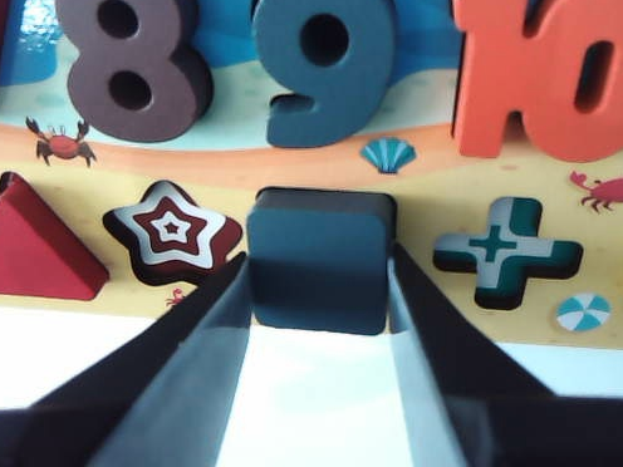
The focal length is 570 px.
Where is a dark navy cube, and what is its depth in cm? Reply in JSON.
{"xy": [320, 261], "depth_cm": 11.8}
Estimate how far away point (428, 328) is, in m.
0.08
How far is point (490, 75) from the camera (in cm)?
11.0
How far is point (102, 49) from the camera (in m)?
0.11
